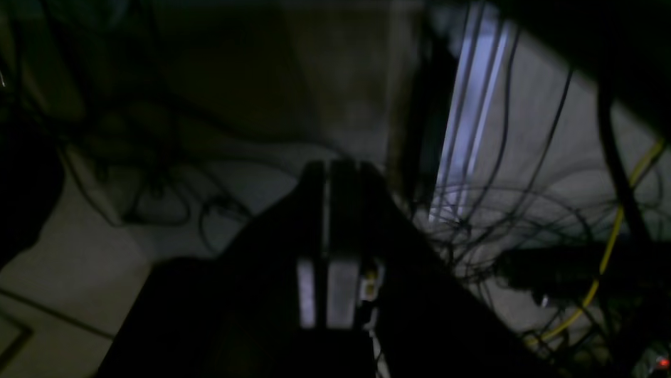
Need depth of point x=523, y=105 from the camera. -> 629 millimeters
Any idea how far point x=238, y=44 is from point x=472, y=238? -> 570 millimeters
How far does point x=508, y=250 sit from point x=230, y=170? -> 595 millimeters
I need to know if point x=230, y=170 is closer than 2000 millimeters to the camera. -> yes
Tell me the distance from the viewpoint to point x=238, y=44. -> 633 millimeters
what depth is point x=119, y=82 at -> 680 millimeters
